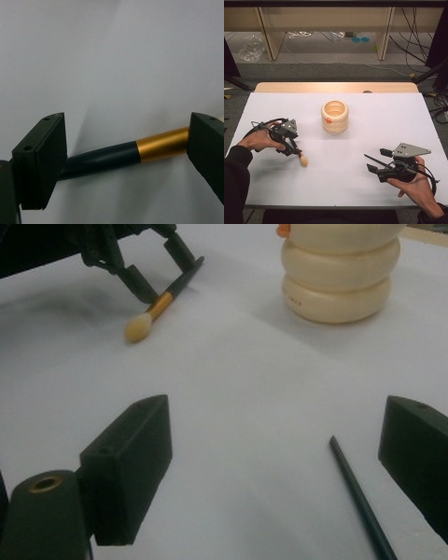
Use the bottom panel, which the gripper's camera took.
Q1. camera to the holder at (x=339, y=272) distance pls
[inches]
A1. 9 inches

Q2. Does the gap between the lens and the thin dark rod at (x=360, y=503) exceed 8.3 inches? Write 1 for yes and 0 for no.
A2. 0

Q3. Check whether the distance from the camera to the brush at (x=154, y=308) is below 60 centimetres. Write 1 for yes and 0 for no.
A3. 1

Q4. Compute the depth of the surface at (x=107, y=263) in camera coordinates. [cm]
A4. 30 centimetres

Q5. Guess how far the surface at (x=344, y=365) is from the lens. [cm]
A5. 24 centimetres

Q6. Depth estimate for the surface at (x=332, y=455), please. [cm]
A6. 19 centimetres

